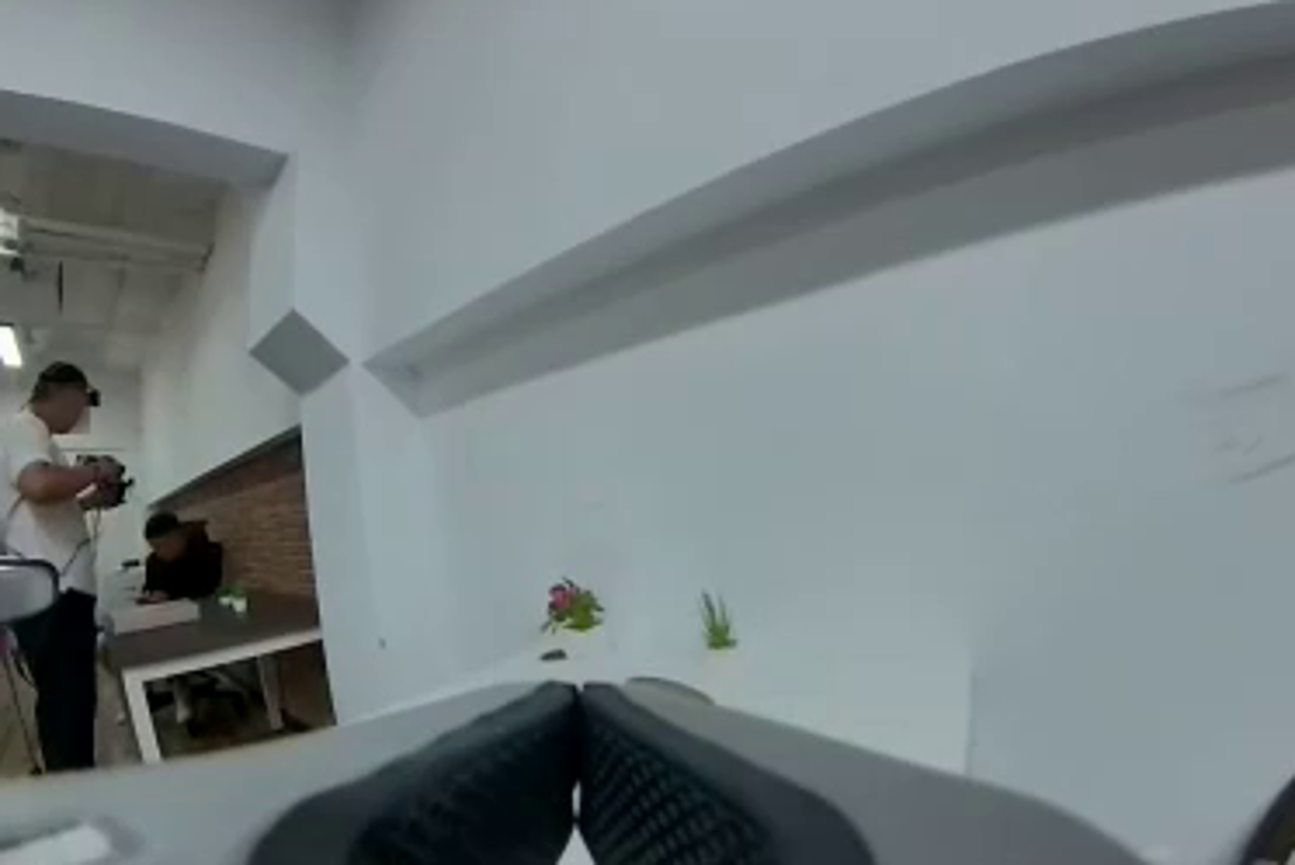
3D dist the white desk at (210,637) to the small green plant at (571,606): 141.9 cm
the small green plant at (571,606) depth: 96.3 cm
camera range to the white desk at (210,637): 150.7 cm
